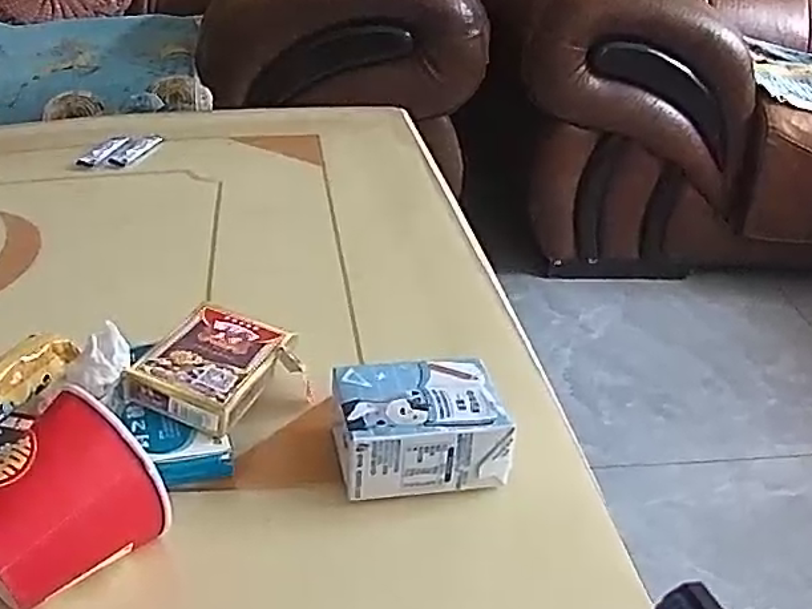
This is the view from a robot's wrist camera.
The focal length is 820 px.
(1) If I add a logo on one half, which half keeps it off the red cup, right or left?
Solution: right
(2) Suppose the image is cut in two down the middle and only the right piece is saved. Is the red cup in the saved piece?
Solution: no
